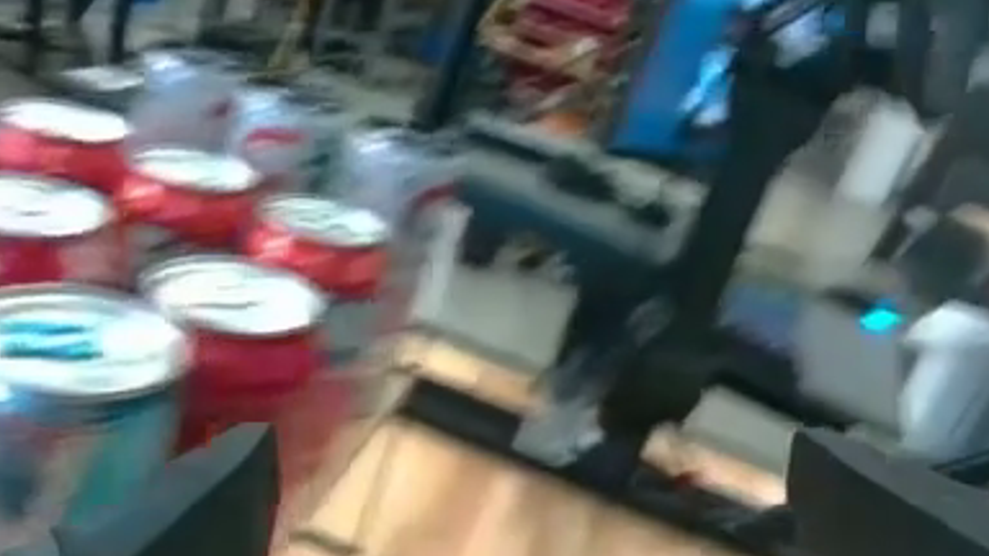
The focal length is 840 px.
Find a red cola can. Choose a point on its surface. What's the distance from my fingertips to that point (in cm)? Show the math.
Where the fingertips would meet: at (537, 463), depth: about 11.0 cm
Red cola can: at (186, 202), depth: about 35.7 cm
Ahead = object depth - fingertip depth = 35.7 - 11.0 = 24.7 cm
Right of the fingertips: about -12.7 cm
Down from the fingertips: about -6.8 cm
Straight-line distance = sqrt(ahead^2 + right^2 + down^2) = sqrt(24.7^2 + (-12.7)^2 + (-6.8)^2) = 28.6 cm
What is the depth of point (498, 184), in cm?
113.8
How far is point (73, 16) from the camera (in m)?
4.296
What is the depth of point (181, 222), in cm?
35.7
